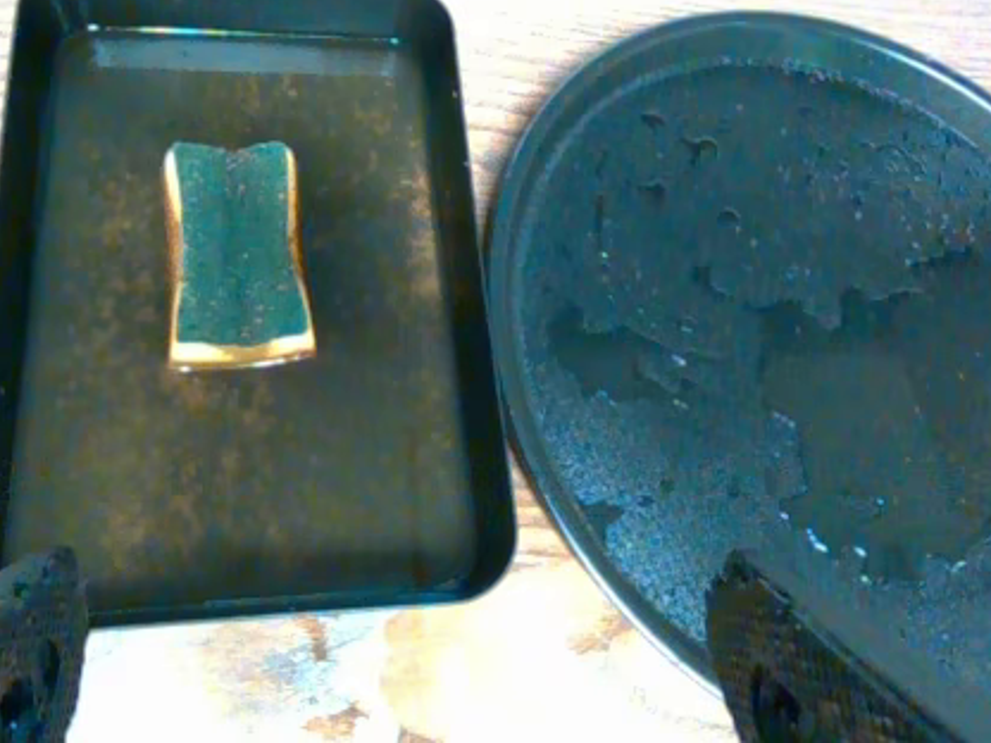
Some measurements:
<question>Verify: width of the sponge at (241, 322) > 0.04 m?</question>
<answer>yes</answer>
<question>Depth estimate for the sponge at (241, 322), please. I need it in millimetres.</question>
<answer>~297 mm</answer>
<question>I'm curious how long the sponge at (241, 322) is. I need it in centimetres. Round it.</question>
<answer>~9 cm</answer>
